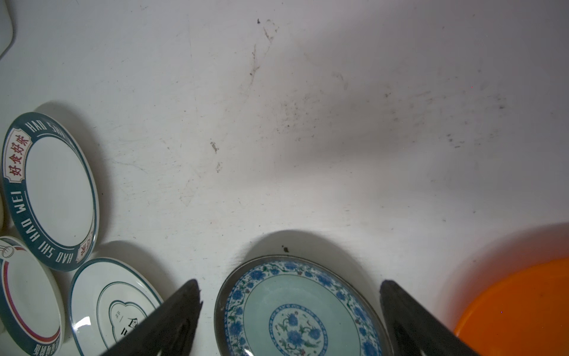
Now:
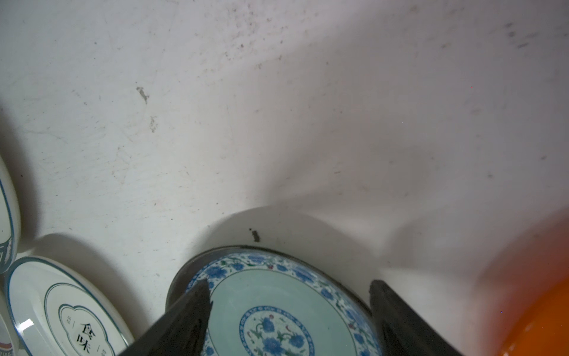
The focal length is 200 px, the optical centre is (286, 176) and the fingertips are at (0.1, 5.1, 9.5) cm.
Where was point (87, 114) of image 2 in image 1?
[168, 155]
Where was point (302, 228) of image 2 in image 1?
[321, 247]
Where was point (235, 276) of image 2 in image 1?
[271, 279]
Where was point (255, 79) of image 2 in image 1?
[295, 146]
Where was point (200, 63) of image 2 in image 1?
[258, 133]
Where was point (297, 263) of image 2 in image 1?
[321, 270]
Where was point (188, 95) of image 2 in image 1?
[247, 151]
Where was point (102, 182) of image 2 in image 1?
[170, 204]
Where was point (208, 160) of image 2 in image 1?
[256, 195]
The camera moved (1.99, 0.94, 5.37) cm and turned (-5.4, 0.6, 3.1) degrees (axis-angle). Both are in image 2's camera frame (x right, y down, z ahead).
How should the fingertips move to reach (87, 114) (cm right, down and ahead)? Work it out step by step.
In image 1: (168, 155)
Lens distortion: small
Corrected for the turn = (168, 155) rotated by (5.4, -0.6, -3.1) degrees = (162, 142)
Shift in x = 162 − 87 = 75 px
Pixels from centre = 162 − 286 = -124 px
Depth = (focal length × move right − pixels from centre × move ahead) / shift = (200 × 1.99 − (-124) × 5.37) / 75 = (398 − (-665.88)) / 75 = 1063.88 / 75 = 14.2 cm
Right of the camera ≈ -14.2 cm
Down from the camera ≈ -4.1 cm
Offset = (right, down, depth) − fingertips = (-14.2, -4.1, 14.2) − (0.1, 5.1, 9.5) = (-14.3, -9.2, 4.7) cm
Would the fingertips close on that exact spot? no
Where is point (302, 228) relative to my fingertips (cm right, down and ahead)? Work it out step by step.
In image 1: (321, 247)
Lens distortion: small
Corrected for the turn = (321, 247) rotated by (5.4, -0.6, -3.1) degrees = (321, 224)
Shift in x = 321 − 302 = 19 px
Pixels from centre = 321 − 286 = 35 px
Depth = (focal length × move right − pixels from centre × move ahead) / shift = (200 × 1.99 − 35 × 5.37) / 19 = (398 − 187.95) / 19 = 210.05 / 19 = 11.1 cm
Right of the camera ≈ 0.9 cm
Down from the camera ≈ 2.7 cm
Offset = (right, down, depth) − fingertips = (0.9, 2.7, 11.1) − (0.1, 5.1, 9.5) = (0.8, -2.4, 1.6) cm
Would the fingertips close on that exact spot? no
